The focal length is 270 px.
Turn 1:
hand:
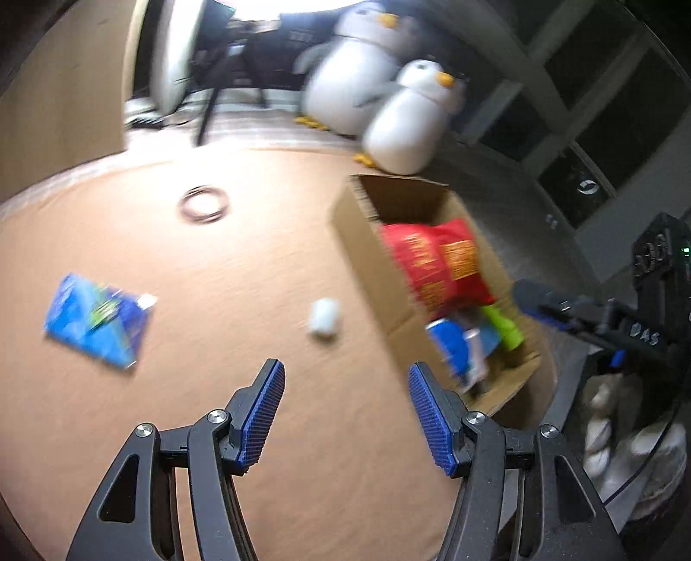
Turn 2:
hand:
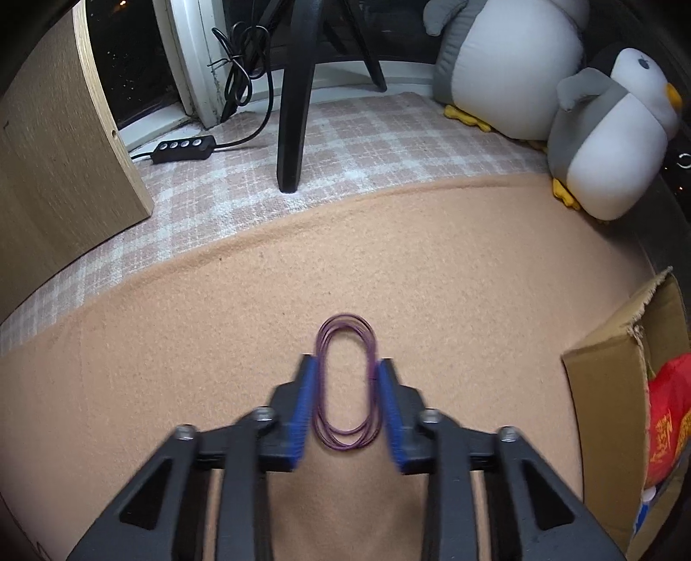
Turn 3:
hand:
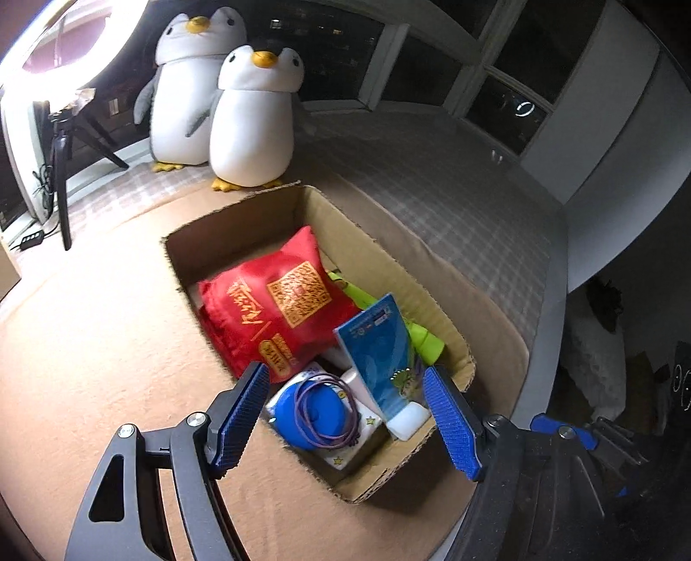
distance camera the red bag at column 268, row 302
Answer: about 17.8 cm
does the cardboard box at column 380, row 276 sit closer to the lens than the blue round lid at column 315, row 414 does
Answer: no
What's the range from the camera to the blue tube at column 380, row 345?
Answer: about 19.3 cm
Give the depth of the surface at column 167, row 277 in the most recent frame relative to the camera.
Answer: about 23.8 cm
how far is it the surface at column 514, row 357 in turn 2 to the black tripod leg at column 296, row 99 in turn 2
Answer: about 20.8 cm
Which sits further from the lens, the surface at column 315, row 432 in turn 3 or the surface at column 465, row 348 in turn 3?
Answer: the surface at column 465, row 348 in turn 3
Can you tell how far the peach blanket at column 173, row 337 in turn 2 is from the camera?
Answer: about 12.8 cm
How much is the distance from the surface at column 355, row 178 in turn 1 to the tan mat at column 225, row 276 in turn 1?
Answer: about 16.2 cm
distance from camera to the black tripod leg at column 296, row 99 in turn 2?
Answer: about 13.3 cm
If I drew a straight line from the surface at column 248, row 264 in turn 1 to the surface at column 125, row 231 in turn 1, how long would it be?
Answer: about 14.2 cm
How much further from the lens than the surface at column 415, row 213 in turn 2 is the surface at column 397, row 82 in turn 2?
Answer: about 7.7 cm
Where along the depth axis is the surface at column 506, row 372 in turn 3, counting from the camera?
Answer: about 28.7 cm
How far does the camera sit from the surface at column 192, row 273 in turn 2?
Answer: about 14.3 cm
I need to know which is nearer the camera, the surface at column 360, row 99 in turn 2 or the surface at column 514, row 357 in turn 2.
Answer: the surface at column 514, row 357 in turn 2
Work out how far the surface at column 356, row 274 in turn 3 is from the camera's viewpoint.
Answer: about 27.8 cm
